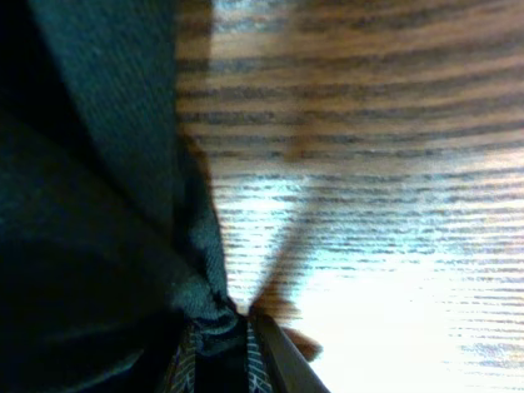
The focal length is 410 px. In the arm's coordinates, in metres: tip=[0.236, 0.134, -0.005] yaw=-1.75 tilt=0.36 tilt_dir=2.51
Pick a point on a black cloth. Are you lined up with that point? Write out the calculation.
Black cloth: pixel (25, 254)
Going straight down, the gripper lands at: (219, 332)
Gap right in the picture ≈ -0.034 m
Gap up in the picture ≈ 0.032 m
Picture right, in the arm's axes = (cos(yaw), sin(yaw)) = (cos(-1.75), sin(-1.75)) = (-0.178, -0.984)
Picture up, in the arm's axes = (-sin(yaw), cos(yaw)) = (0.984, -0.178)
Move = gap right × picture right + gap up × picture up = -0.034 × (-0.178, -0.984) + 0.032 × (0.984, -0.178) = (0.038, 0.028) m
Goal = tip + move = (0.236, 0.134) + (0.038, 0.028) = (0.274, 0.162) m
Length of the move = √(0.038² + 0.028²) = 0.047 m
Lined up (within 0.02 m)? 0.047 ≥ 0.02, so no
